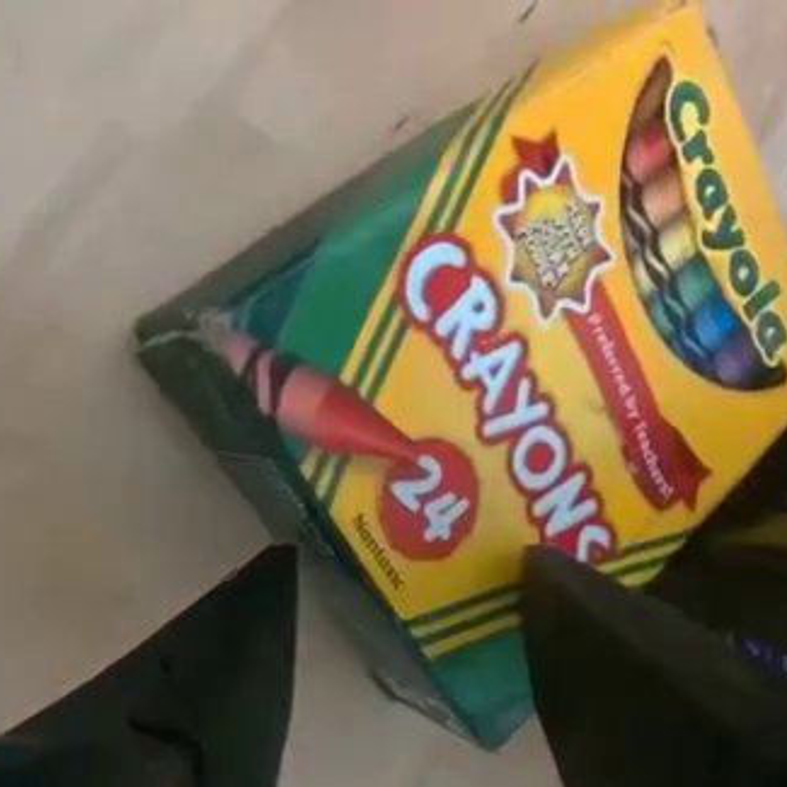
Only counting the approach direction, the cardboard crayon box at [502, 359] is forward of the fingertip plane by 9 mm.
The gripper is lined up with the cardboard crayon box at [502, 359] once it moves 10 mm to the right and 29 mm up.
